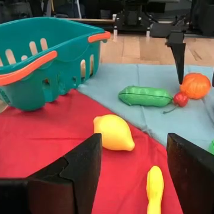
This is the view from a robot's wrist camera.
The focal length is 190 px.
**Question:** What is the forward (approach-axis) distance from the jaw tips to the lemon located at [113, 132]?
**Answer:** Looks like 11.4 centimeters.

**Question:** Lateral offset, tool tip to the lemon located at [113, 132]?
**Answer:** Should be 1.6 centimeters to the left.

